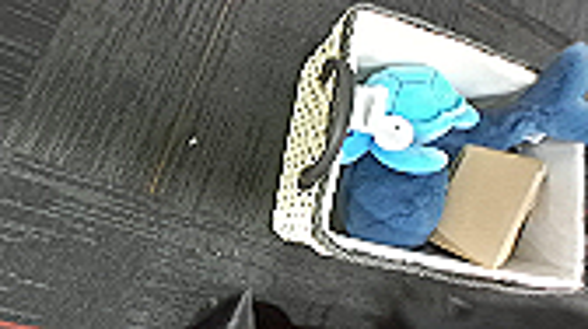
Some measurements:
Any blue plush turtle in view?
Answer:
yes
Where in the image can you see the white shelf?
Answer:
no white shelf visible
At which pixel can you see a brown box, and how far away, in centimetres?
Answer:
column 484, row 204, 38cm
